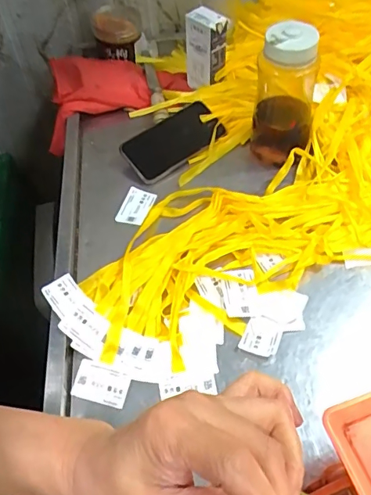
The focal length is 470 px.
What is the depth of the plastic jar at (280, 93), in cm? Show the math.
Endpoints: (291, 20), (279, 167)
Real size: about 20.2 cm
Size in the image = sqrt((291 - 279)^2 + (167 - 20)^2) = 147 px
Distance = focal length * real size / size in the image = 470 * 20.2 / 147 = 64.6 cm
